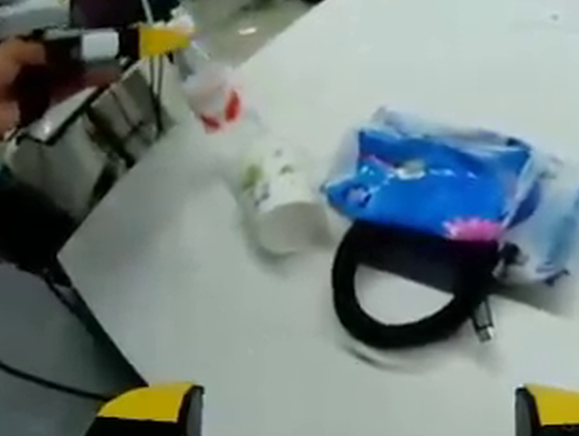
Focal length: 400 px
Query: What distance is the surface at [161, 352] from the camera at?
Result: Roughly 320 mm.
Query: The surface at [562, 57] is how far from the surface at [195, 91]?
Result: Roughly 397 mm.
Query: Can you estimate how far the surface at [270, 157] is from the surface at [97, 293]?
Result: Roughly 270 mm.
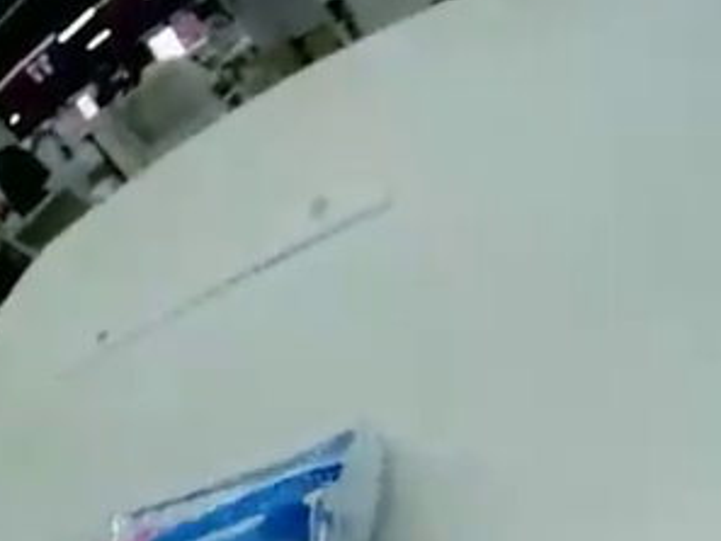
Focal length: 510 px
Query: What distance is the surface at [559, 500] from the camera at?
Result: Roughly 123 mm.
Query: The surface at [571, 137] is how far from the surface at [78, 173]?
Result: Roughly 2596 mm.
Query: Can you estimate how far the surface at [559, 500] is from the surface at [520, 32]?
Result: Roughly 451 mm.
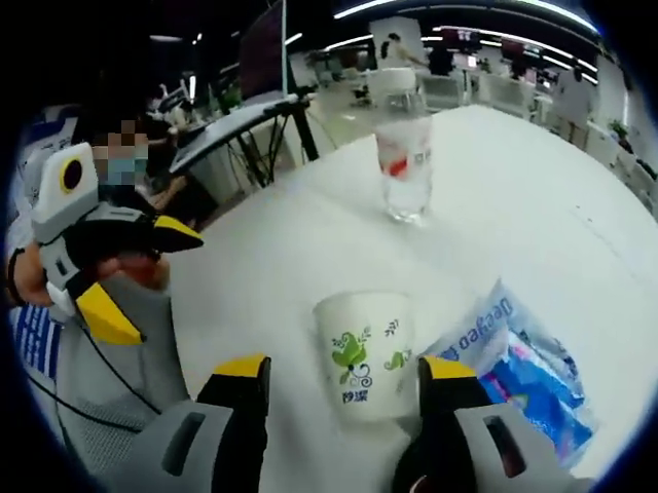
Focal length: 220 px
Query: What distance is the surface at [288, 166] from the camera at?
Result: Roughly 1821 mm.
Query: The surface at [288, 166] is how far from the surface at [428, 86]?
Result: Roughly 1716 mm.
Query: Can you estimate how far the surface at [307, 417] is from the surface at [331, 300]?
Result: Roughly 108 mm.
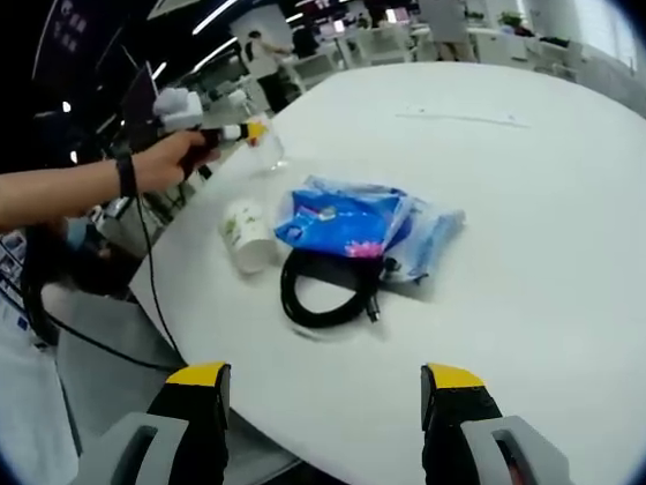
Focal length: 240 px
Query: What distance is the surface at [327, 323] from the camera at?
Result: Roughly 219 mm.
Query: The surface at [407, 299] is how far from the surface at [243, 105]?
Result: Roughly 429 mm.
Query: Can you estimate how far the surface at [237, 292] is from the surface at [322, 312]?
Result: Roughly 130 mm.
